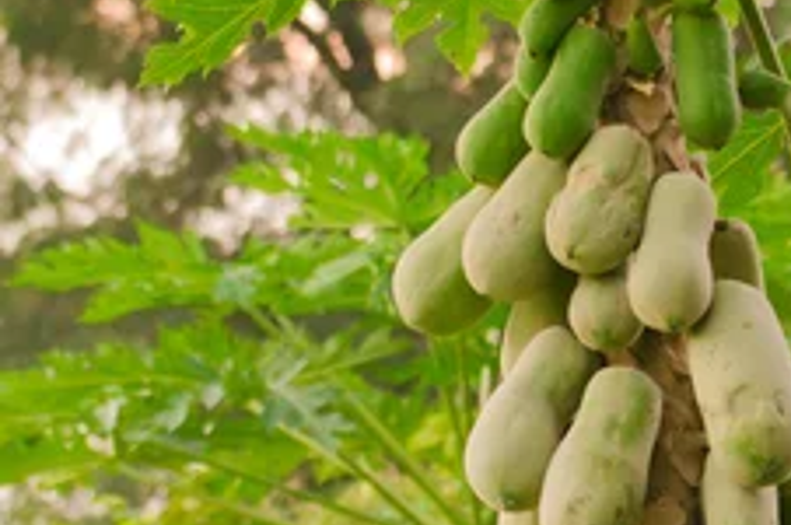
Prompt: Measure the unripe papaya at x=747, y=386 to the cluster of papaya fruit at x=628, y=292, straight line.
Response: 0.19 metres.

